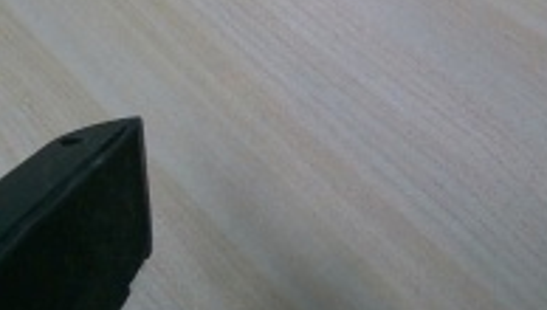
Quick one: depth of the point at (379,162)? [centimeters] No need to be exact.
13
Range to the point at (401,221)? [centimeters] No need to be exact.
12
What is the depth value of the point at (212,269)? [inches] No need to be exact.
5
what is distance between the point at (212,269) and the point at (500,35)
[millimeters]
82
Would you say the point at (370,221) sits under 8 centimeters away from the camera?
No.
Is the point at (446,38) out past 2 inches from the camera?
Yes.
